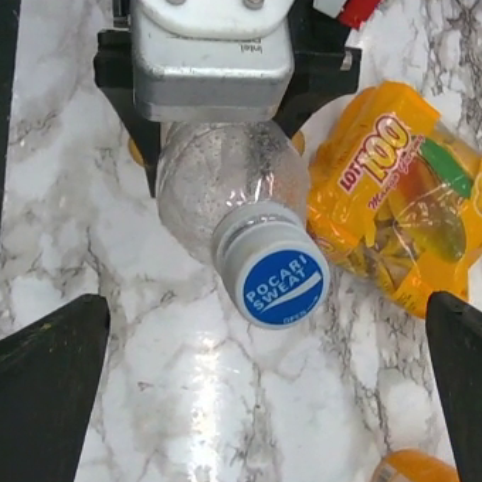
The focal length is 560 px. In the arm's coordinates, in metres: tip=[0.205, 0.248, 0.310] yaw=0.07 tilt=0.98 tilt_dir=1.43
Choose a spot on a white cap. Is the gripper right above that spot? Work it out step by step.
White cap: pixel (275, 274)
Going straight down, the gripper lands at: (253, 305)
Error right in the image ≈ 0.006 m
Error up in the image ≈ 0.009 m
Image right, in the arm's axes = (cos(yaw), sin(yaw)) = (cos(0.07), sin(0.07)) = (0.998, 0.070)
Image up, in the arm's axes = (-sin(yaw), cos(yaw)) = (-0.070, 0.998)
Move = error right × image right + error up × image up = 0.006 × (0.998, 0.070) + 0.009 × (-0.070, 0.998) = (0.005, 0.009) m
Target = tip + move = (0.205, 0.248) + (0.005, 0.009) = (0.210, 0.257) m
Length of the move = √(0.005² + 0.009²) = 0.010 m
Lined up (within 0.02 m)? 0.010 < 0.02, so yes
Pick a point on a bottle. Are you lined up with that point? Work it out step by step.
Bottle: pixel (231, 180)
Going straight down, the gripper lands at: (253, 305)
Error right in the image ≈ 0.001 m
Error up in the image ≈ 0.043 m
Image right, in the arm's axes = (cos(yaw), sin(yaw)) = (cos(0.07), sin(0.07)) = (0.998, 0.070)
Image up, in the arm's axes = (-sin(yaw), cos(yaw)) = (-0.070, 0.998)
Move = error right × image right + error up × image up = 0.001 × (0.998, 0.070) + 0.043 × (-0.070, 0.998) = (-0.002, 0.043) m
Target = tip + move = (0.205, 0.248) + (-0.002, 0.043) = (0.203, 0.291) m
Length of the move = √((-0.002)² + 0.043²) = 0.043 m
Lined up (within 0.02 m)? 0.043 ≥ 0.02, so no
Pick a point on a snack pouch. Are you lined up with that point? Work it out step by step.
Snack pouch: pixel (407, 206)
Going straight down, the gripper lands at: (253, 305)
Error right in the image ≈ 0.172 m
Error up in the image ≈ 0.061 m
Image right, in the arm's axes = (cos(yaw), sin(yaw)) = (cos(0.07), sin(0.07)) = (0.998, 0.070)
Image up, in the arm's axes = (-sin(yaw), cos(yaw)) = (-0.070, 0.998)
Move = error right × image right + error up × image up = 0.172 × (0.998, 0.070) + 0.061 × (-0.070, 0.998) = (0.167, 0.073) m
Target = tip + move = (0.205, 0.248) + (0.167, 0.073) = (0.372, 0.321) m
Length of the move = √(0.167² + 0.073²) = 0.182 m
Lined up (within 0.02 m)? 0.182 ≥ 0.02, so no
